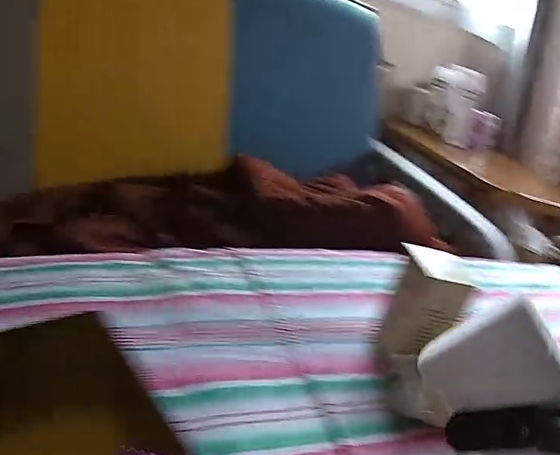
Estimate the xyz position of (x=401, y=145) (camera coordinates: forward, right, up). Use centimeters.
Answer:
(133.3, 35.0, 24.9)

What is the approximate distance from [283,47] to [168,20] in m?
0.247

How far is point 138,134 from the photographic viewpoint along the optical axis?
0.909m

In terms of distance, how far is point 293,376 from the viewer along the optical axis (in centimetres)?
34.6

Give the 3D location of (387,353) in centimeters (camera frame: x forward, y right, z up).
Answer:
(39.0, 9.4, -10.4)

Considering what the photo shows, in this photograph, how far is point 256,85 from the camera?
3.221 ft

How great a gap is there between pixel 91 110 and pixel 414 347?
2.479ft

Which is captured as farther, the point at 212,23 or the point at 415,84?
the point at 415,84

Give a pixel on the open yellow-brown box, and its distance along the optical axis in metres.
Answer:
(29, 393), 0.272 metres

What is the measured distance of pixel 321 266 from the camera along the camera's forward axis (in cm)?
51.9

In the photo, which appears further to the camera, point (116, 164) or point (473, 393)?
point (116, 164)

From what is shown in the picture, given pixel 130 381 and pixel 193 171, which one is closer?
pixel 130 381

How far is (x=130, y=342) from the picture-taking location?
343 millimetres

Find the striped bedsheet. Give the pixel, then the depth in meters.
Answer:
(290, 355), 0.370 meters

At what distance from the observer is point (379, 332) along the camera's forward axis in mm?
408

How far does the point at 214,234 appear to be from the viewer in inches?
29.14

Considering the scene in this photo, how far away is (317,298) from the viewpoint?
1.500 ft

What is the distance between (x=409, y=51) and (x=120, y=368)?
56.86 inches

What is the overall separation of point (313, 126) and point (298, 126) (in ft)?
0.118
